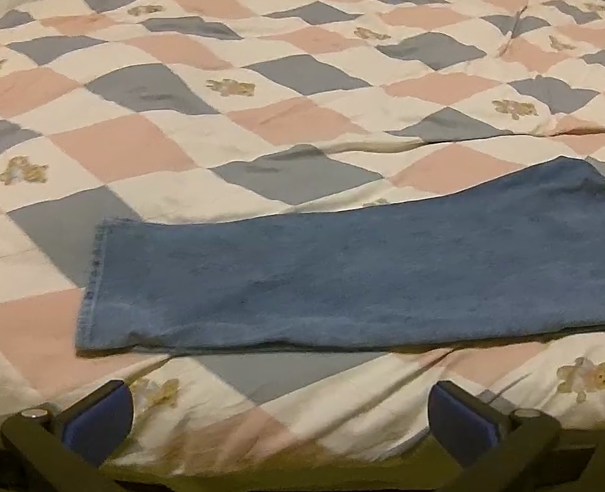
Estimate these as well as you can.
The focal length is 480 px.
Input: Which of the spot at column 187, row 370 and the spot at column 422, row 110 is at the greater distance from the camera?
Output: spot at column 422, row 110
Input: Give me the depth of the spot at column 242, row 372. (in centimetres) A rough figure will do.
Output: 46
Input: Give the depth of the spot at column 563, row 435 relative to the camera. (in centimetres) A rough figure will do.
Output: 8
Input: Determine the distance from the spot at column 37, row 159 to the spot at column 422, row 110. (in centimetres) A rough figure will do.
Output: 59
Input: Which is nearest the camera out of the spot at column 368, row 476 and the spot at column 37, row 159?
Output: spot at column 368, row 476
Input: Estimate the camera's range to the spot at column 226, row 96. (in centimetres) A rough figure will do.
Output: 75
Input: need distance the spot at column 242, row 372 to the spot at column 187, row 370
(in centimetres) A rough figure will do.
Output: 6
